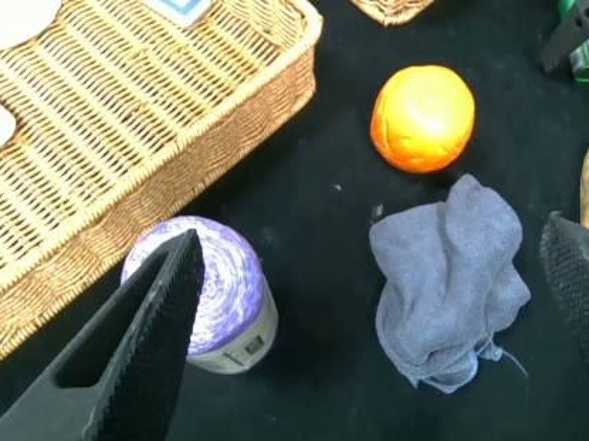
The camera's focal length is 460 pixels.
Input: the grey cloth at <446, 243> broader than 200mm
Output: no
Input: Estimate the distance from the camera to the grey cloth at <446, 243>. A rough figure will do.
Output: about 279mm
